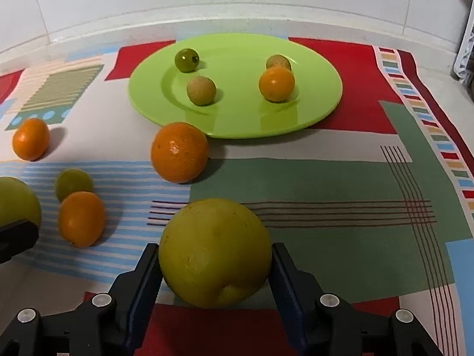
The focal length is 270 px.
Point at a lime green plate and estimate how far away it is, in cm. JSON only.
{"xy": [233, 59], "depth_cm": 29.7}
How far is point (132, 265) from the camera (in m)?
0.147
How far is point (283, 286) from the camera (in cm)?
8.5
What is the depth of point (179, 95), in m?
0.255
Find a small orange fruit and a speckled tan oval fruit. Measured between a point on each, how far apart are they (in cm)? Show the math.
Small orange fruit: at (178, 147), depth ≈ 16.4 cm
Speckled tan oval fruit: at (200, 87), depth ≈ 22.6 cm
Gap across the image ≈ 6.2 cm
Depth gap = 22.6 − 16.4 = 6.2 cm
Total distance = √(gap across the image² + depth gap²) = √(6.2² + 6.2²) = 8.8 cm
